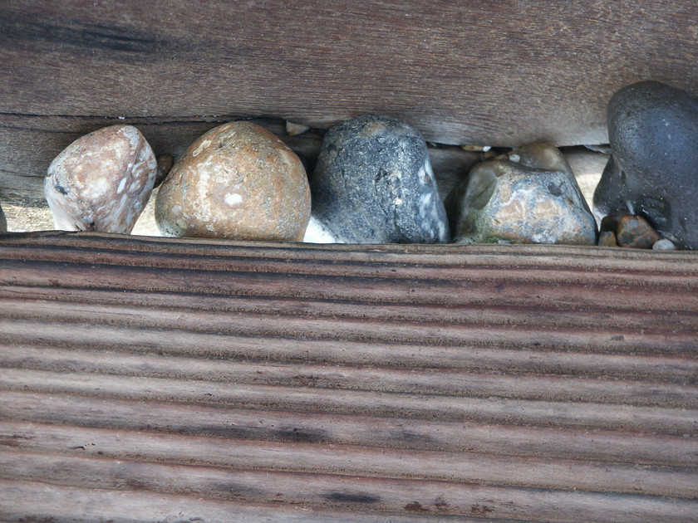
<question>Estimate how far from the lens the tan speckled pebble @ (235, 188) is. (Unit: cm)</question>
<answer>Somewhere near 28.9 centimetres.</answer>
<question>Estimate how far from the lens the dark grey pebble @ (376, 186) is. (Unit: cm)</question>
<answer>Somewhere near 31.0 centimetres.</answer>
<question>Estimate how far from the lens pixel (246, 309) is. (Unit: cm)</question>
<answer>Somewhere near 27.8 centimetres.</answer>
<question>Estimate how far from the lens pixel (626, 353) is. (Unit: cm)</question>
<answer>Somewhere near 27.5 centimetres.</answer>
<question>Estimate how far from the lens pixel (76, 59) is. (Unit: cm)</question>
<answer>Somewhere near 28.0 centimetres.</answer>
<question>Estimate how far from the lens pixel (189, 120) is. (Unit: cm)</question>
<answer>Somewhere near 31.0 centimetres.</answer>
